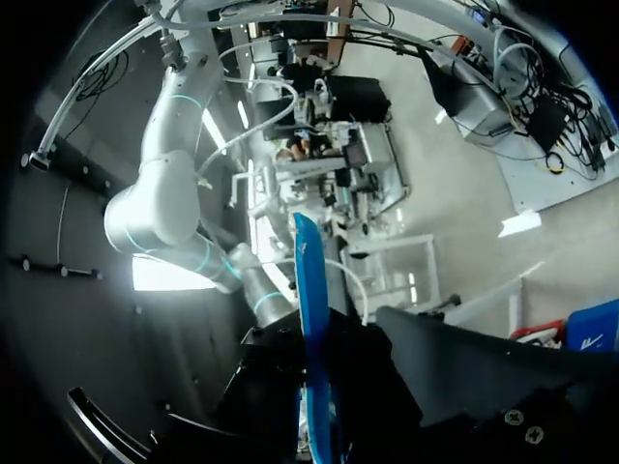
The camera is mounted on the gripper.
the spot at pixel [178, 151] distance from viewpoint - 0.25 meters.
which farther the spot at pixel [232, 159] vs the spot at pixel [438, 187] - The spot at pixel [232, 159].
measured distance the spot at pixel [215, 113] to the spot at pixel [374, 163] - 4.23 meters.
